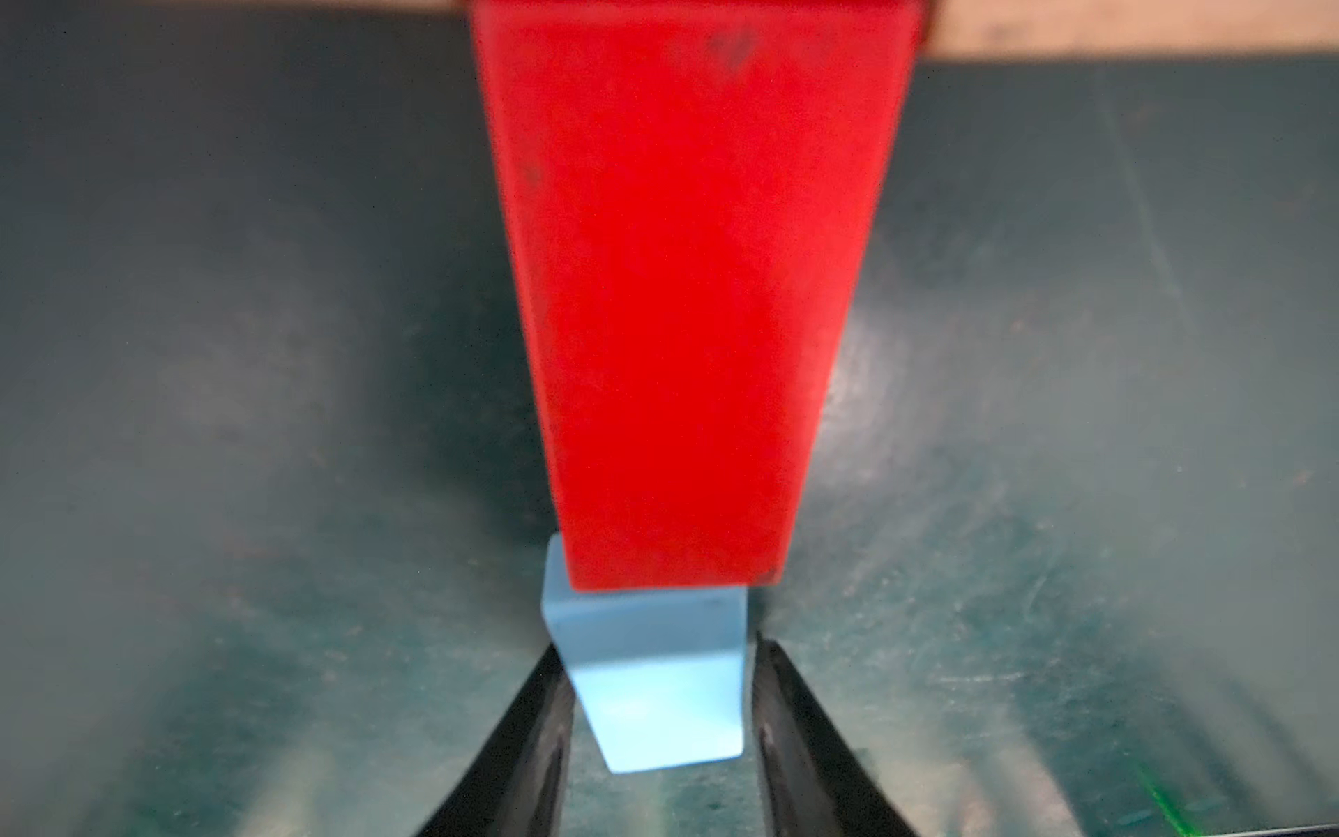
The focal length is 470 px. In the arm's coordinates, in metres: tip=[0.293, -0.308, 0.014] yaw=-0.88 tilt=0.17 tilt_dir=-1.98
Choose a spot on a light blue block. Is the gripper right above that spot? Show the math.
Light blue block: pixel (651, 681)
Where the gripper would land: (665, 673)
Error right in the picture ~ -0.003 m
Error up in the picture ~ 0.014 m
Picture right, in the arm's axes = (cos(yaw), sin(yaw)) = (cos(-0.88), sin(-0.88)) = (0.637, -0.771)
Picture up, in the arm's axes = (-sin(yaw), cos(yaw)) = (0.771, 0.637)
Move = error right * picture right + error up * picture up = -0.003 * (0.637, -0.771) + 0.014 * (0.771, 0.637) = (0.009, 0.011) m
Target = tip + move = (0.293, -0.308) + (0.009, 0.011) = (0.302, -0.297) m
Distance to move = sqrt(0.009**2 + 0.011**2) = 0.014 m
Lined up (within 0.02 m)? 0.014 < 0.02, so yes
